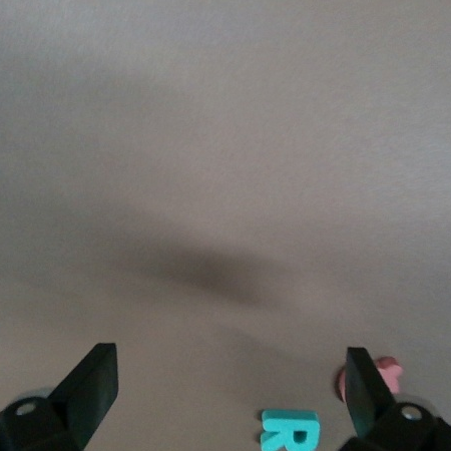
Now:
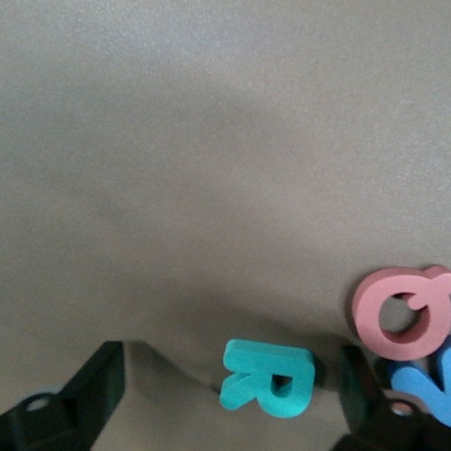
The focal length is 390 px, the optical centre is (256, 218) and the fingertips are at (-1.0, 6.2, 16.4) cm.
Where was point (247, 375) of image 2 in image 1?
[277, 433]
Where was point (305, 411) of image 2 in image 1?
[314, 450]
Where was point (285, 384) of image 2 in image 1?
[302, 436]
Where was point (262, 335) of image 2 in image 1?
[285, 404]
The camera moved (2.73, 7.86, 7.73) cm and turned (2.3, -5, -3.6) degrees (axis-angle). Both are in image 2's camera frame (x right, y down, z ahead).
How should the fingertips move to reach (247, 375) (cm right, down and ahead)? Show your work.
Match in image 1: (277, 433)
Lens distortion: small
Corrected for the turn = (277, 433) rotated by (-2.3, 5, 3.6) degrees = (298, 458)
Parallax in y = 458 - 375 = 83 px
Pixels from centre = 458 - 218 = 240 px
Depth = (focal length * move down - pixels from centre * move ahead) / parallax = (390 * 7.86 - 240 * 7.73) / 83 = (3065.4 - 1855.2) / 83 = 1210.2 / 83 = 14.6 cm
Right of the camera = (x - centre x) * depth / focal length = (247 - 256) * 14.6 / 390 = -0.3 cm
Down from the camera = (y - centre y) * depth / focal length = (375 - 218) * 14.6 / 390 = 5.9 cm
Offset = (right, down, depth) - fingertips = (-0.3, 5.9, 14.6) - (-1.0, 6.2, 16.4) = (0.7, -0.3, -1.8) cm
If I closed now, would that point be between the fingertips? yes
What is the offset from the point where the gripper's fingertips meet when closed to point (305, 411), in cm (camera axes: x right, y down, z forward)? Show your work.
Match in image 1: (314, 450)
Lens distortion: small
Corrected for the turn = (314, 450) rotated by (-2.3, 5, 3.6) degrees = (335, 480)
Parallax in y = 480 - 411 = 69 px
Pixels from centre = 480 - 218 = 262 px
Depth = (focal length * move down - pixels from centre * move ahead) / parallax = (390 * 7.86 - 262 * 7.73) / 69 = (3065.4 - 2025.26) / 69 = 1040.14 / 69 = 15.1 cm
Right of the camera = (x - centre x) * depth / focal length = (305 - 256) * 15.1 / 390 = 1.9 cm
Down from the camera = (y - centre y) * depth / focal length = (411 - 218) * 15.1 / 390 = 7.5 cm
Offset = (right, down, depth) - fingertips = (1.9, 7.5, 15.1) - (-1.0, 6.2, 16.4) = (2.9, 1.3, -1.3) cm
If I closed now, would that point be between the fingertips? maybe
